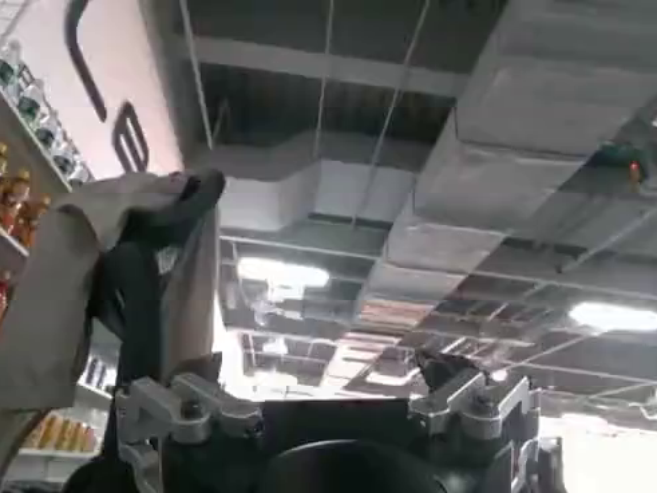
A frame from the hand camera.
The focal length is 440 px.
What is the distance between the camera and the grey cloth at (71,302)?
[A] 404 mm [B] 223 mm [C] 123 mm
A
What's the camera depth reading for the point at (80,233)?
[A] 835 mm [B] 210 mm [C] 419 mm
C
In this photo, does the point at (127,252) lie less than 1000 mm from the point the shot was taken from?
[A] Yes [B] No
A
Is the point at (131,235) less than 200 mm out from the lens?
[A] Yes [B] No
B
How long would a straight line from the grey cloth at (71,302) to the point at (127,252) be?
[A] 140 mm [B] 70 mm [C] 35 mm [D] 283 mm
B
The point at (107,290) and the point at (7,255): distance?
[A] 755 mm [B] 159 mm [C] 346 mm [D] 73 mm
A
